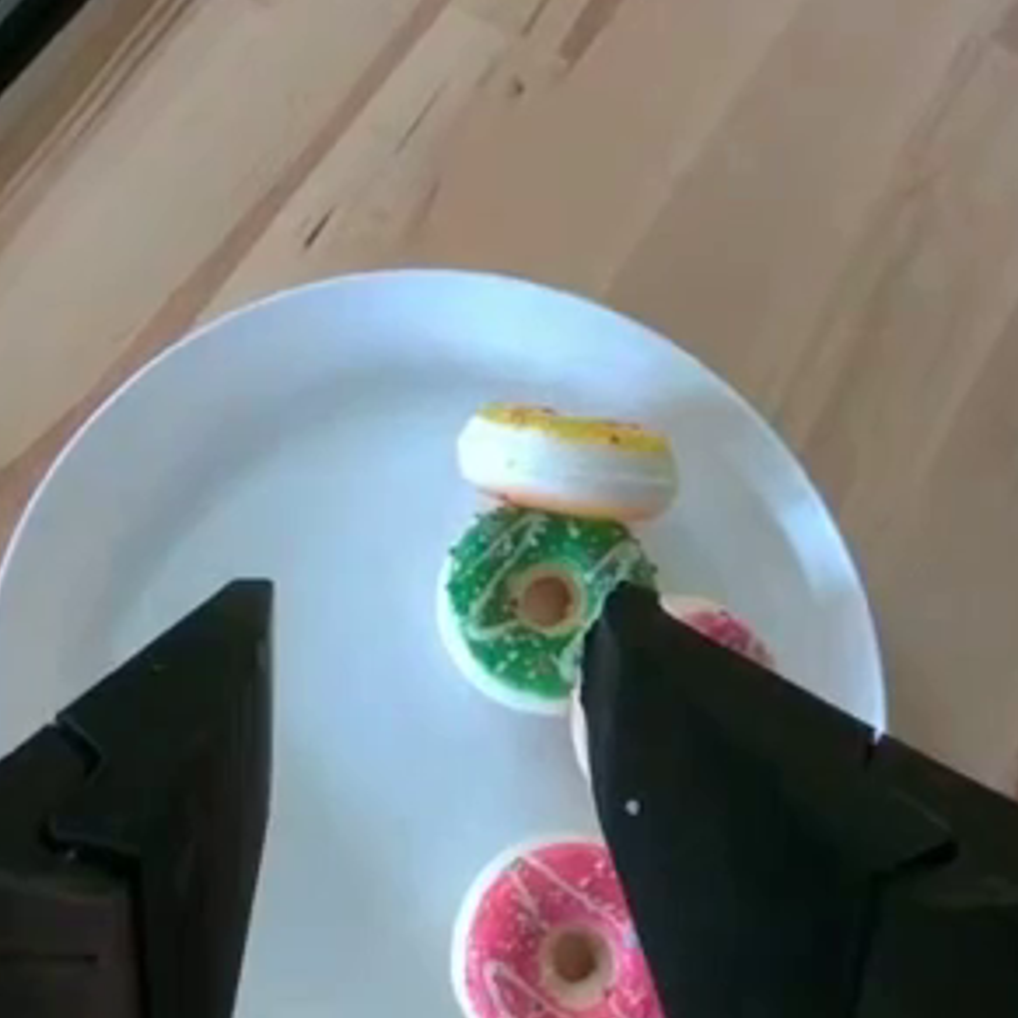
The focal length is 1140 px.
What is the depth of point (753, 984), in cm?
7.2
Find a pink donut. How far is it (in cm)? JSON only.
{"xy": [564, 946], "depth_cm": 23.7}
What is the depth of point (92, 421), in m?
0.281
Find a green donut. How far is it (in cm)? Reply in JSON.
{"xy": [536, 596], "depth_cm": 26.7}
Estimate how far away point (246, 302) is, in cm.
31.6
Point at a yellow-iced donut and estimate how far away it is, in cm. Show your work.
Position in the image: (564, 456)
Opposite edges: (455, 444), (676, 480)
Span in the image = √((676 − 455)² + (480 − 444)²) = 224 px
Real span ≈ 5.2 cm
Distance = focal length × real span ÷ span in the image = 1140 × 5.2 ÷ 224 = 26.5 cm
